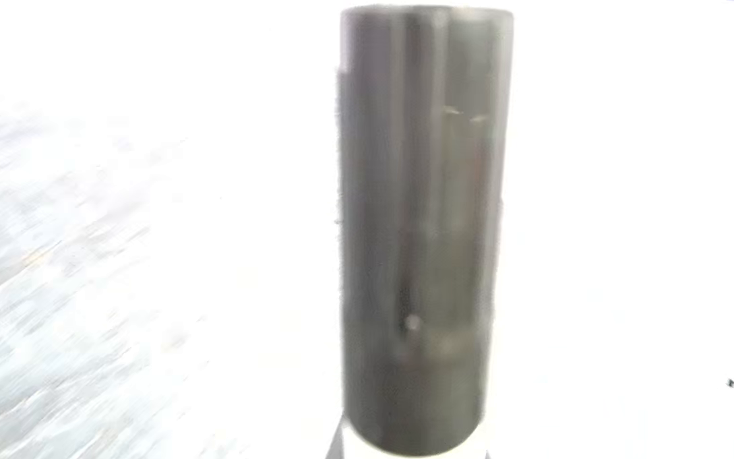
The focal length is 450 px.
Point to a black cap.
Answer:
(416, 226)

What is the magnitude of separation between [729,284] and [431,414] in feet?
1.98

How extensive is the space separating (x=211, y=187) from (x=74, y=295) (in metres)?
0.15

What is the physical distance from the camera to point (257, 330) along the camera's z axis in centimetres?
35.3

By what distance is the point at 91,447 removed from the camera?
276 mm

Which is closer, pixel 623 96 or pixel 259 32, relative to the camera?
pixel 623 96

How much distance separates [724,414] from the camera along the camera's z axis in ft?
1.45

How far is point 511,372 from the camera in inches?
15.68

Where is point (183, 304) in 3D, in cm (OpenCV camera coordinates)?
(-13.2, 4.8, 35.0)

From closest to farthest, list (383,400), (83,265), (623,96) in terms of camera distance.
(383,400) < (83,265) < (623,96)

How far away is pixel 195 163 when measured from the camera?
0.46 metres

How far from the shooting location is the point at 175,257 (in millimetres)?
376

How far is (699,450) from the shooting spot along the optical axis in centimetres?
40.2

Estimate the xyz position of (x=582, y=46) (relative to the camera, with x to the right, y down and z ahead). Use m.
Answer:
(0.270, -0.213, 0.529)

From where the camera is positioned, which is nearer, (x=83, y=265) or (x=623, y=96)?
(x=83, y=265)

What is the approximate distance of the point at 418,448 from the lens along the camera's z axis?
6.8 cm

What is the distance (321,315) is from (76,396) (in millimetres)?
162

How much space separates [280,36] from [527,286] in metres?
0.45
